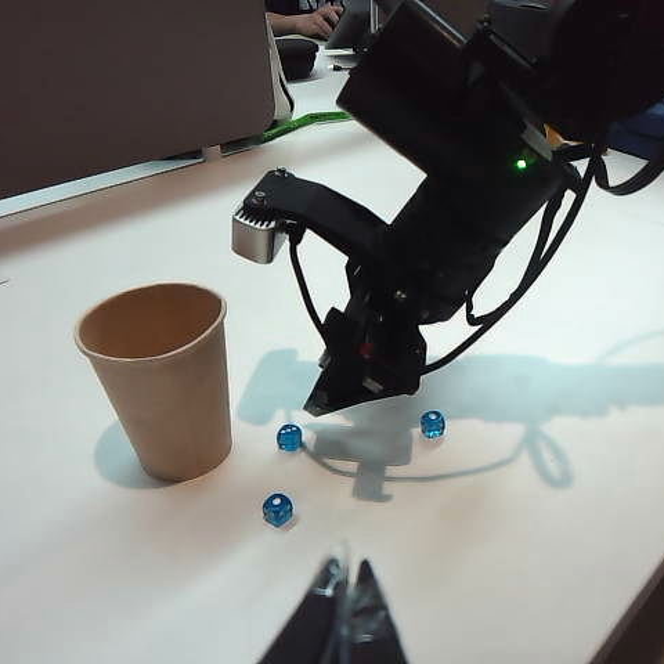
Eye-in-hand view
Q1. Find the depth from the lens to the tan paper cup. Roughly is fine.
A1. Roughly 363 mm

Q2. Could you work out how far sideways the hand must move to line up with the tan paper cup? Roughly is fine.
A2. Left 141 mm

